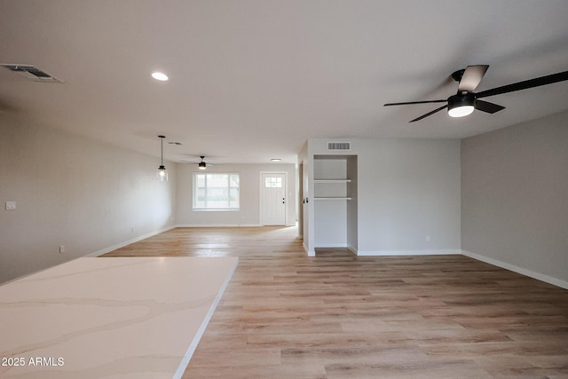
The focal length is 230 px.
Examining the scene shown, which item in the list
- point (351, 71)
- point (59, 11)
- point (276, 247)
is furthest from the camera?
point (276, 247)

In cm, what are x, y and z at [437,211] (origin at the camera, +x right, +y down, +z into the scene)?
(321, 46, 472)

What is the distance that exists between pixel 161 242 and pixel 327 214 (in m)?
4.26

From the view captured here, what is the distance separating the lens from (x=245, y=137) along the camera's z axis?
4.37 m

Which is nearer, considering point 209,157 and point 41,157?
point 41,157

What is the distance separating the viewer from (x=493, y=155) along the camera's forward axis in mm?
4059

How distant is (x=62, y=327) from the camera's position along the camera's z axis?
2.16 ft

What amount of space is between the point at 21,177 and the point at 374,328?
5097mm

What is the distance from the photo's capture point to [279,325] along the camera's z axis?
226 cm

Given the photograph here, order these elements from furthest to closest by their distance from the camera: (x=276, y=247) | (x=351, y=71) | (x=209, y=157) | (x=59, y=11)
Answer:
1. (x=209, y=157)
2. (x=276, y=247)
3. (x=351, y=71)
4. (x=59, y=11)

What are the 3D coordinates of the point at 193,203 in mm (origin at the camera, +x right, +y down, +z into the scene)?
(-3347, 528, 8414)

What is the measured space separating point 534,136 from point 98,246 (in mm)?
8003

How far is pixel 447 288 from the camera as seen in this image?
3117 mm

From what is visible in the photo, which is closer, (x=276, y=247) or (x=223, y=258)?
(x=223, y=258)

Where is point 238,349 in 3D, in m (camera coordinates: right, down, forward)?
(-0.39, 1.36, 1.93)

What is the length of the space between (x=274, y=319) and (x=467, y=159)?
190 inches

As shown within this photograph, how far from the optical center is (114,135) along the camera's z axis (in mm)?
4219

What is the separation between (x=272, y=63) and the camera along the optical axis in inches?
74.2

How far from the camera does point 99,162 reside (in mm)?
4781

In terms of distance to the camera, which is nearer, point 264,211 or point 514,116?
point 514,116

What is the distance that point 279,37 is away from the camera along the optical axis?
158cm

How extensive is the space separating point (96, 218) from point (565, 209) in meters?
7.89

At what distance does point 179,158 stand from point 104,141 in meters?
2.44
